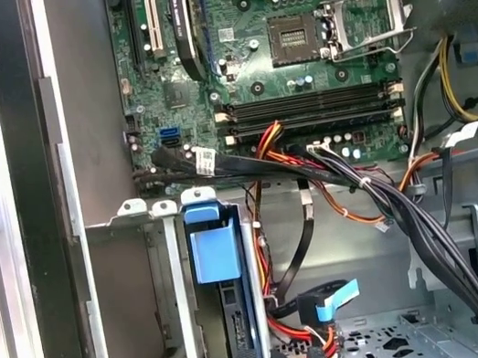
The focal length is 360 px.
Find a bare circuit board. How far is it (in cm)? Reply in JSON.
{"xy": [260, 66], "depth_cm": 31.8}
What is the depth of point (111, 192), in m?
0.269
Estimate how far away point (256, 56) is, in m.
0.318
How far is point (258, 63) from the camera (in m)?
0.318
